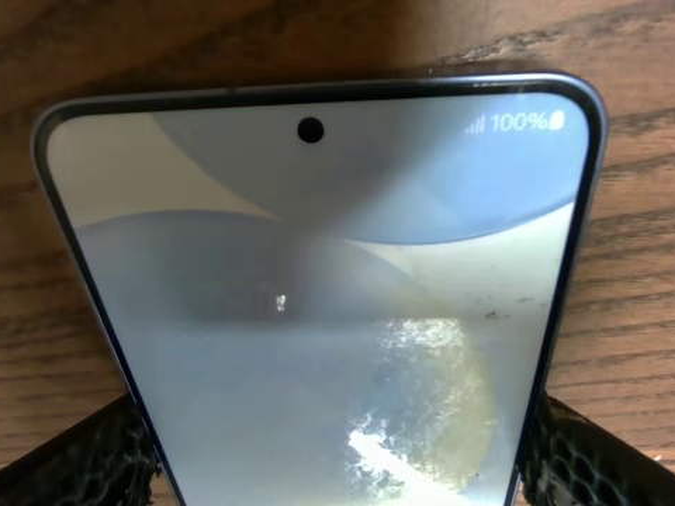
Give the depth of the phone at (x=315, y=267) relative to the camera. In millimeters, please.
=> 73
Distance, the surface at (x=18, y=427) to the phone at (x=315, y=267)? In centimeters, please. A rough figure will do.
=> 8
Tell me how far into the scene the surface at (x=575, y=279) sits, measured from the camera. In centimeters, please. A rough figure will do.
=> 8
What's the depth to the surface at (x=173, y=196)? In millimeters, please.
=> 68
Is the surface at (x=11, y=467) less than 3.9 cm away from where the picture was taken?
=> No
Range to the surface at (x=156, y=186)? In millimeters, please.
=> 68
